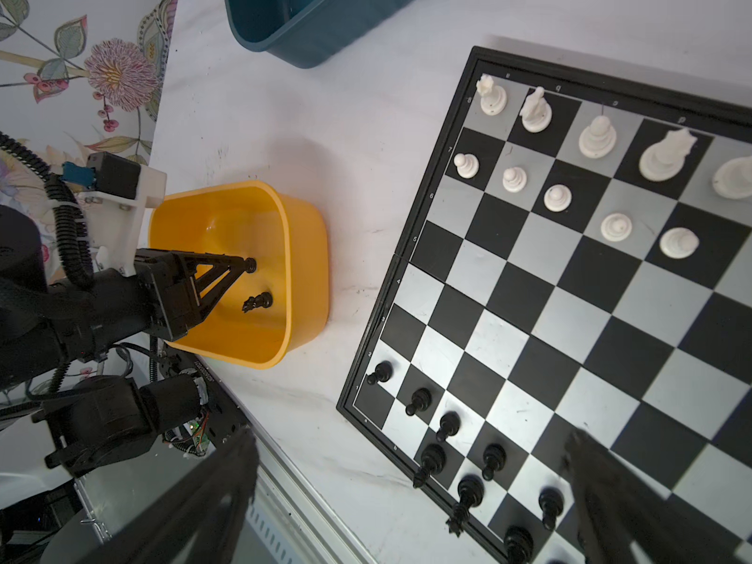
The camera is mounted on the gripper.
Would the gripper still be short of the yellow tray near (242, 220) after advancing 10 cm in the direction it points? yes
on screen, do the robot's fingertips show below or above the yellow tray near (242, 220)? In the frame, the robot's fingertips are below the yellow tray near (242, 220).
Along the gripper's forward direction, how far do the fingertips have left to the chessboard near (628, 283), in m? Approx. 0.105 m.
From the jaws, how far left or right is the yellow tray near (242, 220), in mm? Approximately 201 mm to the left.
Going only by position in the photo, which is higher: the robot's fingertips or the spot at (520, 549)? In the photo, the robot's fingertips appear higher than the spot at (520, 549).
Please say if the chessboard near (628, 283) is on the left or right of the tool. Looks like right.
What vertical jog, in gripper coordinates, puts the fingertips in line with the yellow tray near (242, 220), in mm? The gripper should go 41 mm down.
